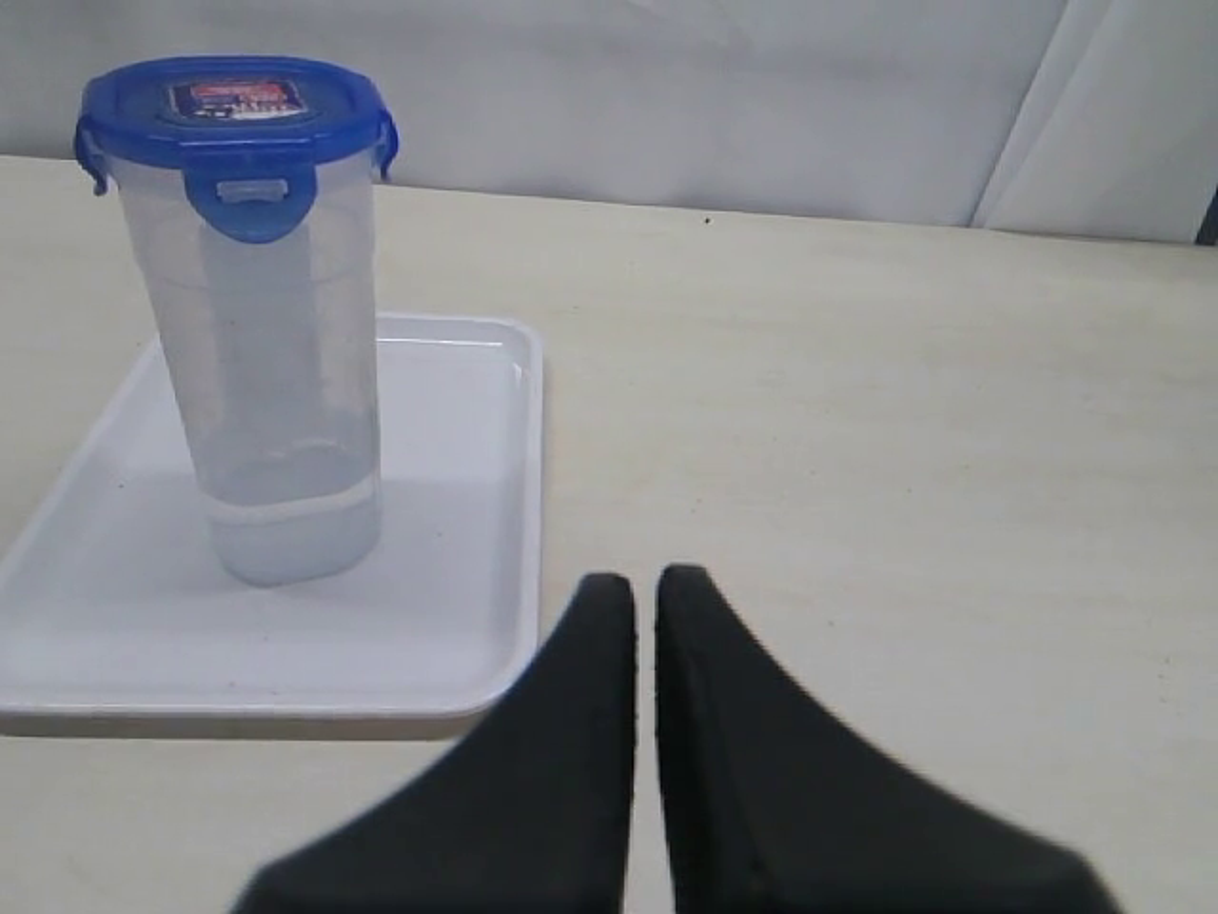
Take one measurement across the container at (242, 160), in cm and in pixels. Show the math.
Actual size ~ 19.1 cm
Opposite edges: (206, 58), (376, 542)
Size in the image = sqrt((376 - 206)**2 + (542 - 58)**2) = 513 px
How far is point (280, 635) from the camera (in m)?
0.350
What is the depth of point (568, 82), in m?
0.657
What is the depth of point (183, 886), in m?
0.274
